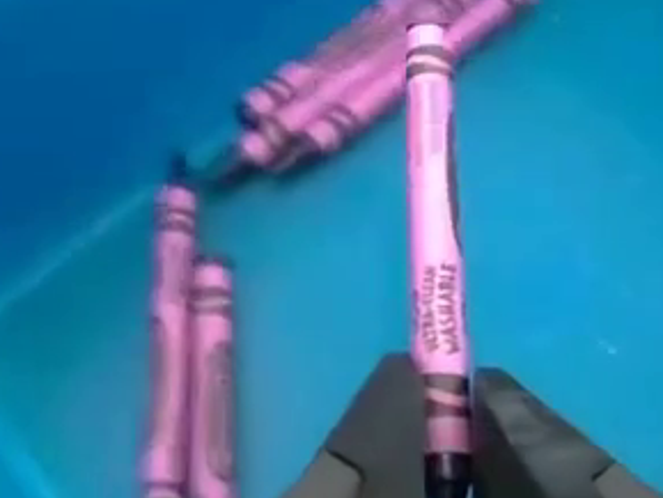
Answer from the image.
the purple crayon at (432, 249) depth (from camera) (centimetres)	10.9
depth at point (519, 49) (centimetres)	20.8
point (324, 425) depth (from camera) (centimetres)	16.4
point (643, 407) distance from lens (centimetres)	16.2
